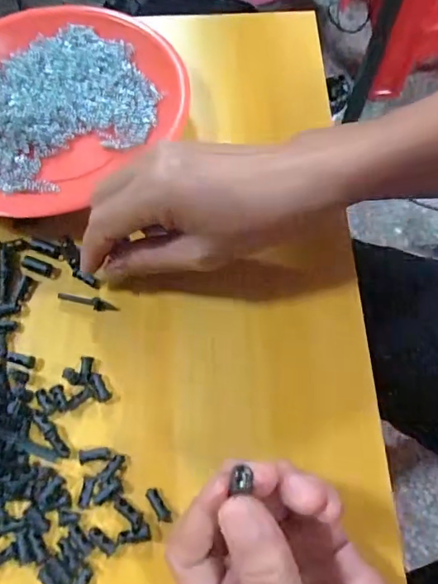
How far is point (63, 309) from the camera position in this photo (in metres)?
0.30

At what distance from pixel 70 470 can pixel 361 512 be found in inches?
6.20

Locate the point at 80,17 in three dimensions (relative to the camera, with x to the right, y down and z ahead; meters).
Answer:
(-0.109, -0.216, 0.376)

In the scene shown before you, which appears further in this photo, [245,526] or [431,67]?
[431,67]

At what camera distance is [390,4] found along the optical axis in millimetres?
1177

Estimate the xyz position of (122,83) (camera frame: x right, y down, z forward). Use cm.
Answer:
(-7.3, -15.9, 36.5)

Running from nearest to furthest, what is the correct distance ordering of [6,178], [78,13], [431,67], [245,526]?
1. [245,526]
2. [6,178]
3. [78,13]
4. [431,67]

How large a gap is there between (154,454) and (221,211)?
137mm

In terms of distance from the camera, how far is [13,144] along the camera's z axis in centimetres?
34.1

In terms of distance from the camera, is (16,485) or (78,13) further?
(78,13)

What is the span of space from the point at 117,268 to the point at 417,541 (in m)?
0.69

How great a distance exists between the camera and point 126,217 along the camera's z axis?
25.1cm

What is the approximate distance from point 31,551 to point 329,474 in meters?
0.16

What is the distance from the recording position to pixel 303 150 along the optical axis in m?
0.26

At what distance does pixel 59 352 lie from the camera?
29.2cm

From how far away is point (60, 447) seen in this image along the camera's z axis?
0.27 m

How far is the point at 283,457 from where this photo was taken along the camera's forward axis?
0.28m

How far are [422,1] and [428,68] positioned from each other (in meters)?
0.23

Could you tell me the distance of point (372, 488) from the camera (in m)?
0.27

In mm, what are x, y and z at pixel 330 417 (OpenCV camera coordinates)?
(64, 72, 283)

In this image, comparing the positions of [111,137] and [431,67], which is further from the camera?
[431,67]

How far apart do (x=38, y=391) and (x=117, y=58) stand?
0.25m

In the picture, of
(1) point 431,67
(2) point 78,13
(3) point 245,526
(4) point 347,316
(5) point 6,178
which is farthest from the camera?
(1) point 431,67
